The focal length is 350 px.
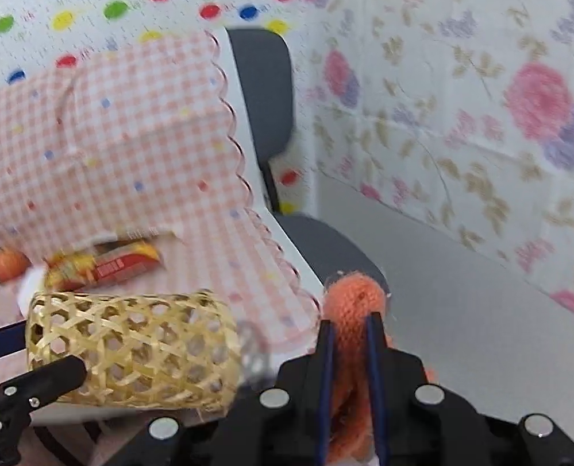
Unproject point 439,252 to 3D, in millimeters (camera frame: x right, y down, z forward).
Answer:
(290, 37, 630)

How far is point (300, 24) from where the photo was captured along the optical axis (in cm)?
79.9

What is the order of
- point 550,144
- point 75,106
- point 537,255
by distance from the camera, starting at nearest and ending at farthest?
point 550,144, point 537,255, point 75,106

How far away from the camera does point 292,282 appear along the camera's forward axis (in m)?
0.428

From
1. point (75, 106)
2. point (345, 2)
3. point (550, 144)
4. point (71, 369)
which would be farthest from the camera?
point (345, 2)

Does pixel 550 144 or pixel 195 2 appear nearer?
pixel 550 144

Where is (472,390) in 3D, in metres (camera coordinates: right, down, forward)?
(0.388, 0.342, 0.629)

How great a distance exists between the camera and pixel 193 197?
0.629 metres

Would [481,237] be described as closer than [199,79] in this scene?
Yes

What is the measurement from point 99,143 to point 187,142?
6.35 inches

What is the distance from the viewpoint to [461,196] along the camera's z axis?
1.787 feet

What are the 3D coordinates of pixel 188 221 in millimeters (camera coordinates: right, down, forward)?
(-184, -22, 641)

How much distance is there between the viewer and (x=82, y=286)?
42.8 centimetres

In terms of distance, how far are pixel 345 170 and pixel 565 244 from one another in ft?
1.827

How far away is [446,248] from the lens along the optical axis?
609 mm

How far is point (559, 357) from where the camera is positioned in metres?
0.415

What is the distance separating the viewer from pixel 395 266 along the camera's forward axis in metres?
0.776

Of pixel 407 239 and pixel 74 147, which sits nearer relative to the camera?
pixel 74 147

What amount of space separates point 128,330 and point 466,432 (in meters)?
0.186

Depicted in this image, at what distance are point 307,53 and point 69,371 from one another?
0.893 m

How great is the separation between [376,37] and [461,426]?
2.344ft

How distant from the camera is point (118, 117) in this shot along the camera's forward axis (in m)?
0.544

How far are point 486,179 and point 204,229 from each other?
485 millimetres
